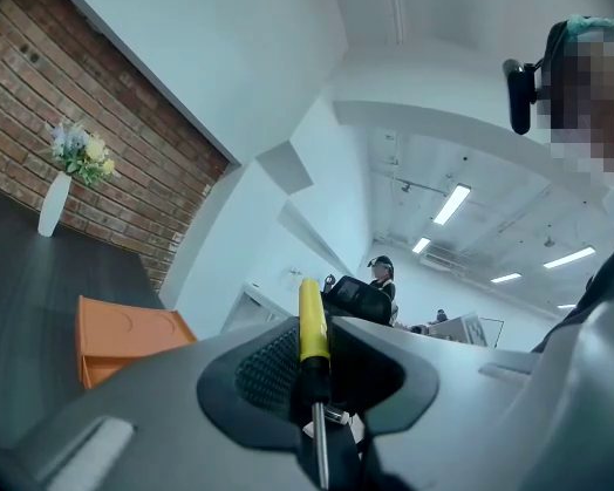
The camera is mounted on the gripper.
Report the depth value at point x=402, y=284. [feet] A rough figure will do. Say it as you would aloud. Fifteen feet.
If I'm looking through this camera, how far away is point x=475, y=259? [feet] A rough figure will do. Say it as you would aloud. Twelve feet.
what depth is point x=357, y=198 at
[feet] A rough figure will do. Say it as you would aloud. Nine feet.
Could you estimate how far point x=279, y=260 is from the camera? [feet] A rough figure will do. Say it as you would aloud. Six feet.
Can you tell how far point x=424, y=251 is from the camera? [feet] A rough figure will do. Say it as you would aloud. Fourteen feet.
